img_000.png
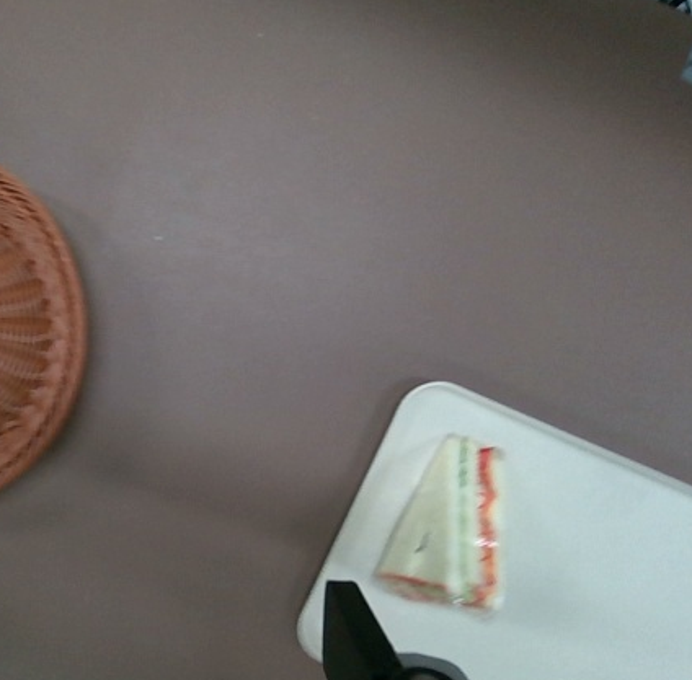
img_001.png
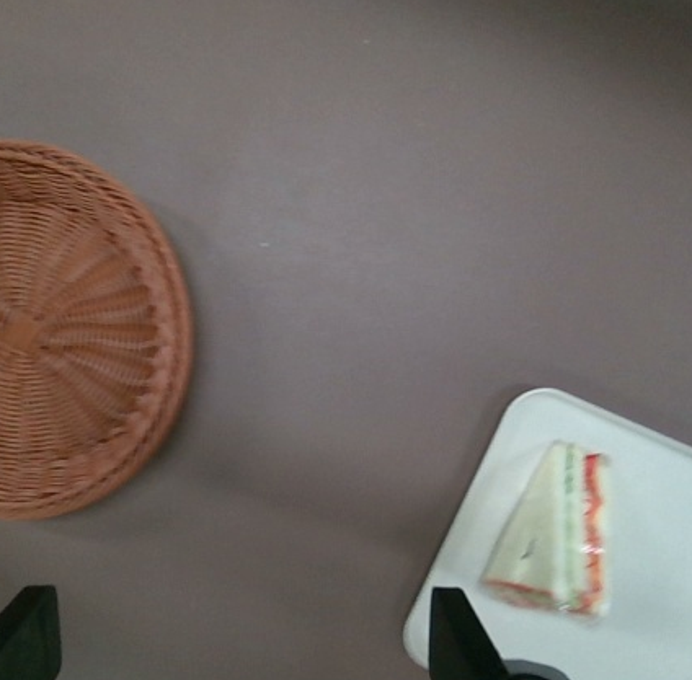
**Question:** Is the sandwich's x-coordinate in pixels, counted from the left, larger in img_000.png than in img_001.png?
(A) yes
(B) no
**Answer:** (B)

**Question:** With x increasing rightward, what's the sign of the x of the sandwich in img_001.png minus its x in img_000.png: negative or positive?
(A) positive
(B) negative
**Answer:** (A)

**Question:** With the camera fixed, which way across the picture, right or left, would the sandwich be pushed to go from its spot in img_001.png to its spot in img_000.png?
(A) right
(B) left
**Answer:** (B)

